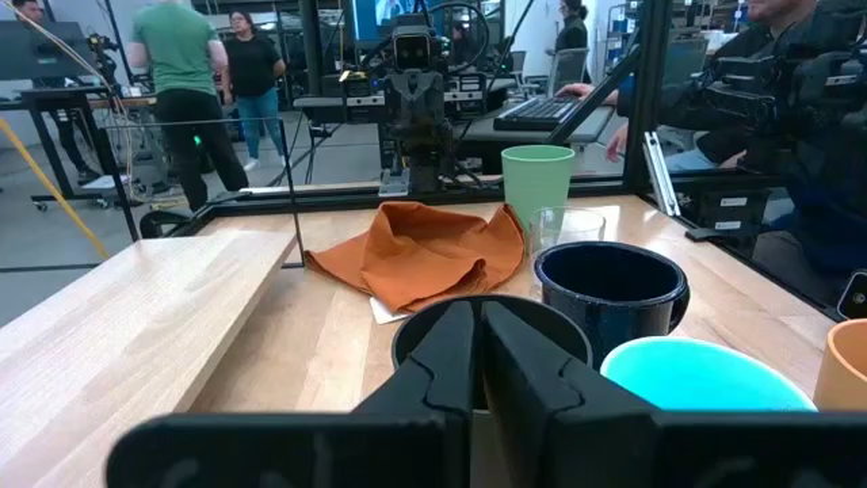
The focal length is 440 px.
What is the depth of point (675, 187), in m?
0.758
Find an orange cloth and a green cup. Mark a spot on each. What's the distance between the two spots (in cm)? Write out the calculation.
Orange cloth: at (431, 255), depth ≈ 53.9 cm
Green cup: at (537, 164), depth ≈ 48.4 cm
Difference across the image ≈ 15.5 cm
Depth difference = 53.9 − 48.4 = 5.5 cm
Distance = √(difference across the image² + depth difference²) = √(15.5² + 5.5²) = 16.4 cm
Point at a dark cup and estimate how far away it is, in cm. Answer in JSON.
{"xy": [618, 289], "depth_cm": 35.4}
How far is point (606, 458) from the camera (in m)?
0.045
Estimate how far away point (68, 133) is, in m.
3.572
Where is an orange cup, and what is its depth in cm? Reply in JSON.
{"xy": [841, 384], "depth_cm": 19.1}
